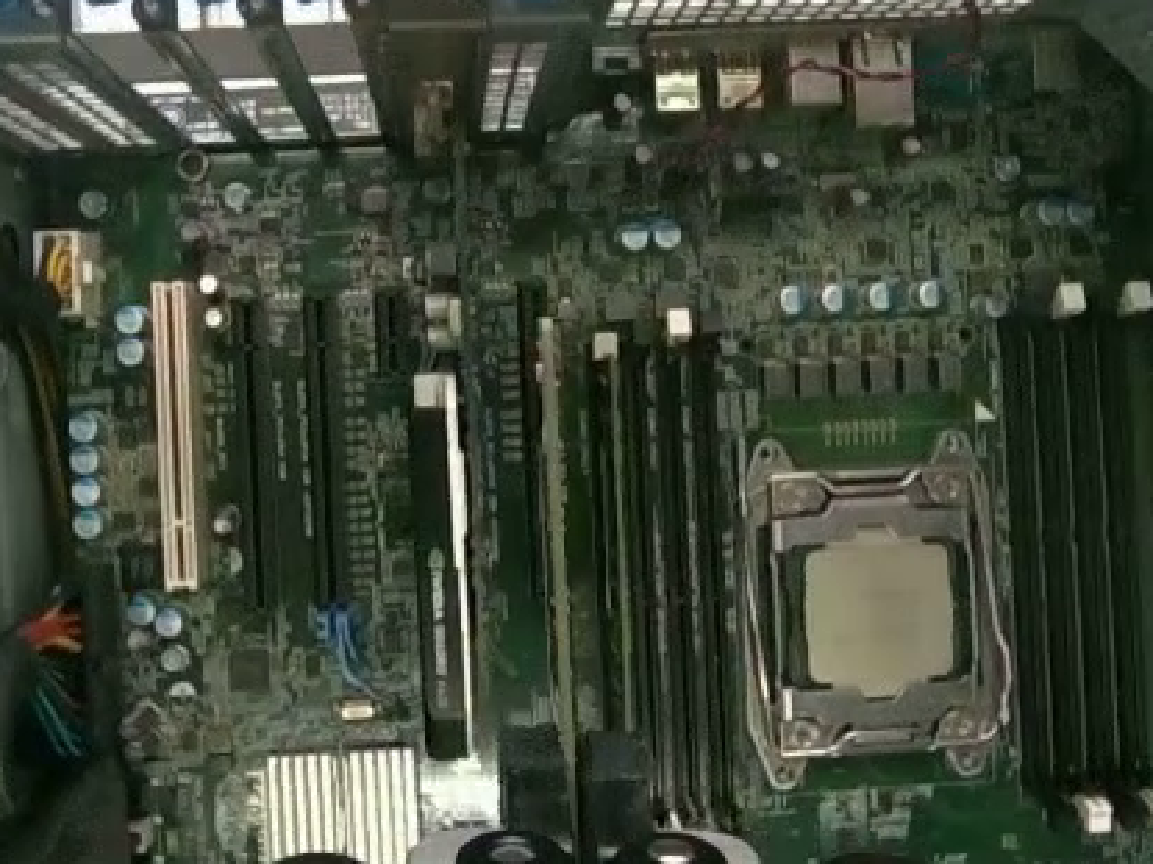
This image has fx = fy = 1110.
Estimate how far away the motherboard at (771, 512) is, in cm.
32.6
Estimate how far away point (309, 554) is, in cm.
31.7
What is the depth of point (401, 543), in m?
0.318
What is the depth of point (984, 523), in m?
0.325
